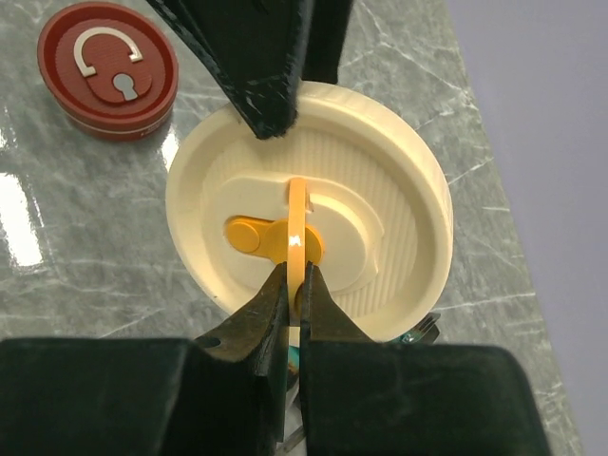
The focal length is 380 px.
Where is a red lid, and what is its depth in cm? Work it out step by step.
Location: (106, 62)
Opposite edges: (60, 103), (162, 33)
Size in the image = sqrt((162 - 60)^2 + (103 - 33)^2) = 124 px
Real size ≈ 11.4 cm
Depth = focal length * real size / size in the image = 380 * 11.4 / 124 = 34.9 cm
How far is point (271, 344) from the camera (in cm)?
7.3
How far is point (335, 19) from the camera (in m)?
0.153
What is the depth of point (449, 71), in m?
0.607
